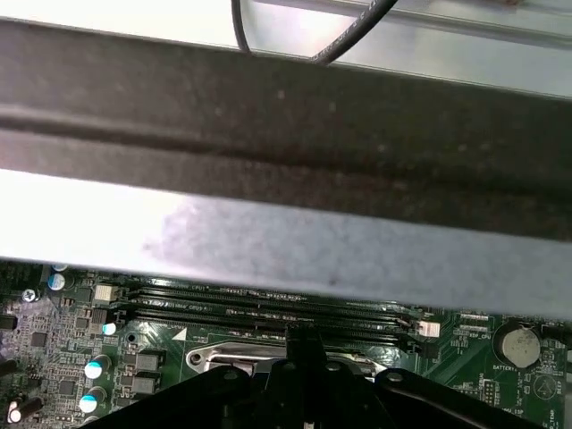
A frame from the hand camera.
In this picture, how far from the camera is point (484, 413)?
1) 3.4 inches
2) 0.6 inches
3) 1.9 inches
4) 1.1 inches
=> 1
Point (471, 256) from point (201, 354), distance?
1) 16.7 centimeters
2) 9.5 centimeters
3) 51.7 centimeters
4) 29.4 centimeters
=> 1
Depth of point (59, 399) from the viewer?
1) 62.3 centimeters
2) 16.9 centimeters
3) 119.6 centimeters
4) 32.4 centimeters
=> 2
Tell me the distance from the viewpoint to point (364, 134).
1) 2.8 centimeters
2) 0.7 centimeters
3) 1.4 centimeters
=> 1
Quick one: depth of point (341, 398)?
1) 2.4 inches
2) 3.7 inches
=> 2
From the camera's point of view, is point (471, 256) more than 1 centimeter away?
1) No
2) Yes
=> 2
